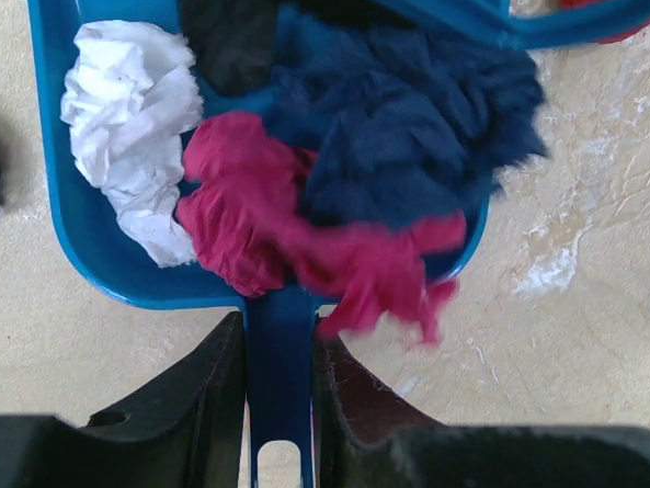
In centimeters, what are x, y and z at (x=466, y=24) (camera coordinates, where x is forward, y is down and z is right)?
(12.0, -5.5, 3.6)

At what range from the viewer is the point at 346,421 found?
0.224 feet

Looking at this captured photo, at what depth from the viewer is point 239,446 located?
4.80 inches

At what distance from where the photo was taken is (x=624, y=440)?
33mm

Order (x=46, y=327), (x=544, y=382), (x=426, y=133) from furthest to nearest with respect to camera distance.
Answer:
(x=544, y=382) → (x=46, y=327) → (x=426, y=133)

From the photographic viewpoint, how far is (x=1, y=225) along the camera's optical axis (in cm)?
14.2

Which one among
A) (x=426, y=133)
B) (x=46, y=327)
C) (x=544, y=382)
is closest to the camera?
(x=426, y=133)

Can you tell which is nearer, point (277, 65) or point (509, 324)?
point (277, 65)

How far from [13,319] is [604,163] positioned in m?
0.20

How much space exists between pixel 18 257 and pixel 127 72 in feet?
0.24

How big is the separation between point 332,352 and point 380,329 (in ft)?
0.20

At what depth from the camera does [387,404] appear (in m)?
0.08

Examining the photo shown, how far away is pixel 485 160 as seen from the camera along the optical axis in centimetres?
11.3

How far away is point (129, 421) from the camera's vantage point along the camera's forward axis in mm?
68

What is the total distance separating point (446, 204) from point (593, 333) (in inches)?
3.98

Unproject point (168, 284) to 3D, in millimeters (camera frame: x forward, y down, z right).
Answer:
(129, 11, -44)

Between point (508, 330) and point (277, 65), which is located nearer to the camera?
point (277, 65)

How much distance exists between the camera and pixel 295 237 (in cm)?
11.2

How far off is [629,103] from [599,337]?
8.1 centimetres

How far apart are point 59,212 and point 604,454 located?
0.12m

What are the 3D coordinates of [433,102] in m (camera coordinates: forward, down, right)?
(0.112, -0.033, 0.025)

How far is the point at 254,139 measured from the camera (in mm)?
116
